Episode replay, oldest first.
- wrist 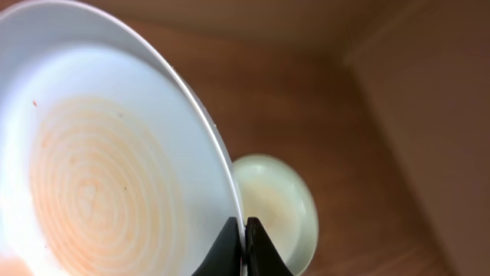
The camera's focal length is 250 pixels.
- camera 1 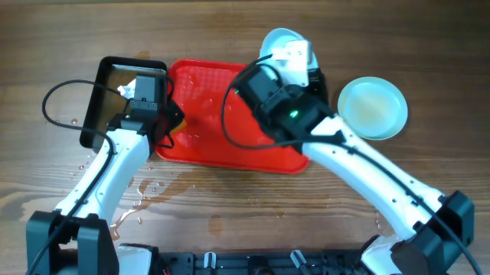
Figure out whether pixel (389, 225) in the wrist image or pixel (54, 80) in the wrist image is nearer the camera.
Pixel (54, 80) in the wrist image.
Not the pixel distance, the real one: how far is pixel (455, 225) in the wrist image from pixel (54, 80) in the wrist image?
0.735 m.
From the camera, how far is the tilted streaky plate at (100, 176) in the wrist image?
0.130 m.
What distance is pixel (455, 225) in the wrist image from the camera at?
0.540 m.
